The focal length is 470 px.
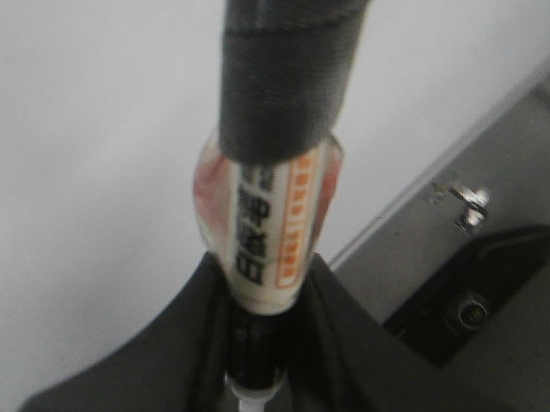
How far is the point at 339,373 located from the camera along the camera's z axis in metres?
0.074

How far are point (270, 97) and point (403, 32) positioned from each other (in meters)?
0.267

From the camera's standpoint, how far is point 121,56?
0.208 m

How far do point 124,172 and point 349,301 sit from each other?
0.178m

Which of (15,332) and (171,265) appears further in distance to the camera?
(171,265)

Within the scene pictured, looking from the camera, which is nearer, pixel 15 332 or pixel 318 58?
pixel 318 58

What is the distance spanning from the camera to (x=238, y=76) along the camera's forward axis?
7.0 centimetres

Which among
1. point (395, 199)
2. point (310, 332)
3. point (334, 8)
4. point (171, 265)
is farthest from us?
point (395, 199)

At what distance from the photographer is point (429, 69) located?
1.119ft

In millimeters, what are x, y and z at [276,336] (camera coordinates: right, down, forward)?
(0, 30, 108)

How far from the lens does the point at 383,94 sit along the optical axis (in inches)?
12.88

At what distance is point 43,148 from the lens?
0.694 feet

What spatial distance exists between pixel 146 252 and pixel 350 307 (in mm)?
207

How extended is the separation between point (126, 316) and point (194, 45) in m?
0.173

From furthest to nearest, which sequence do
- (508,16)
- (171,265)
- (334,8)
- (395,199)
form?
1. (395,199)
2. (508,16)
3. (171,265)
4. (334,8)

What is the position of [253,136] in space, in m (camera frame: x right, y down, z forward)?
(-0.003, -0.011, 0.074)

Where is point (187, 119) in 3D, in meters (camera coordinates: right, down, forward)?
(-0.047, -0.046, 0.246)

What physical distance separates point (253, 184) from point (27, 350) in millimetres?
246

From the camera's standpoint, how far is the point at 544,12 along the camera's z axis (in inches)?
15.19

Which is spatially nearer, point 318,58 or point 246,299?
point 318,58

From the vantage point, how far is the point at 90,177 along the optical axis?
0.763 ft

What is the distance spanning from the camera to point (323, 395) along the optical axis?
81 mm

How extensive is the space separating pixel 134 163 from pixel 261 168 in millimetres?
180
